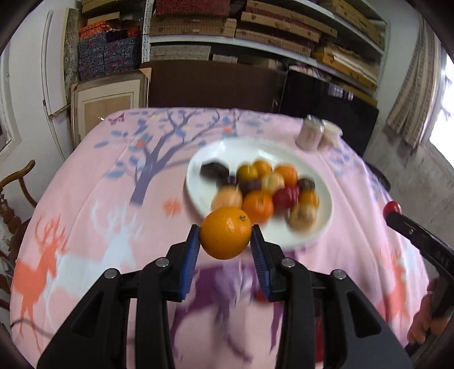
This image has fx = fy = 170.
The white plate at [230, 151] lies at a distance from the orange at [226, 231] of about 10.5 in.
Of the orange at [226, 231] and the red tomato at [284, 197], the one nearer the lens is the orange.
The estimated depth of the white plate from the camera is 13.8 in.
